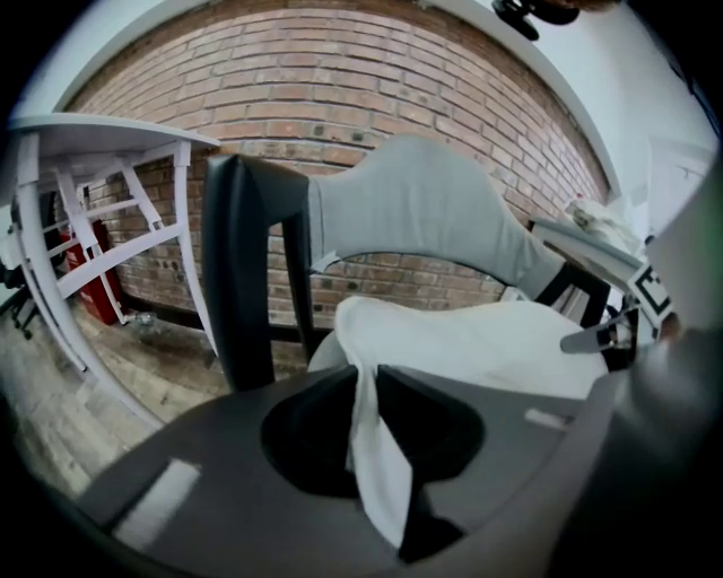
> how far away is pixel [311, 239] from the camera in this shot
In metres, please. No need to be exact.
Roughly 0.18 metres from the viewpoint.
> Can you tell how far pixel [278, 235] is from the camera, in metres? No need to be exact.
That's 0.50 metres.
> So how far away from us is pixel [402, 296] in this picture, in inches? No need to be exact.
Pixel [402, 296] sits about 27 inches away.
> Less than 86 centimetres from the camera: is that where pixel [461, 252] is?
yes
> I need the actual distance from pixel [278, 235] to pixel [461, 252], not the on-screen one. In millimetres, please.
It comes to 523 millimetres.
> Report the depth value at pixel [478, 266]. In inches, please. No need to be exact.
Looks like 14 inches.
